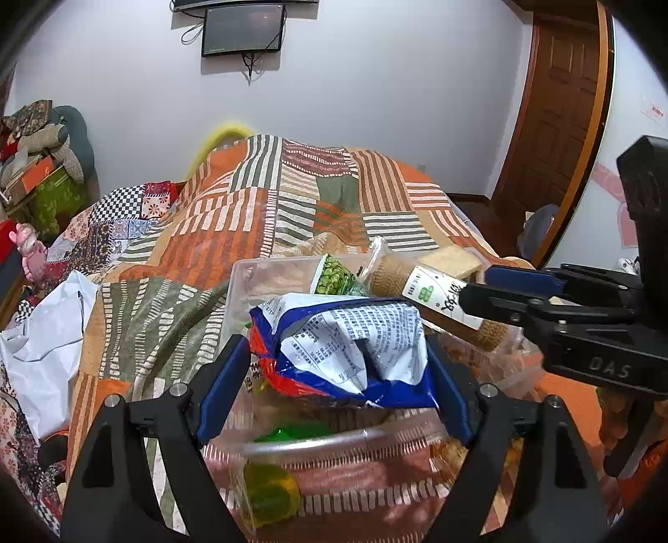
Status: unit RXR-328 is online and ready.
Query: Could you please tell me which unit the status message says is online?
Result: Unit RXR-328
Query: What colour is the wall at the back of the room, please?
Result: White
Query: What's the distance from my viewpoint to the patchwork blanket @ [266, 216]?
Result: approximately 0.425 metres
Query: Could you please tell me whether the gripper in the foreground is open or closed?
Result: It is open
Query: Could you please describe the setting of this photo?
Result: It is a bedroom-like room with a patterned cover spread out beneath a clear plastic container.
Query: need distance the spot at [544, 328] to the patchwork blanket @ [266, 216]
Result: approximately 0.418 metres
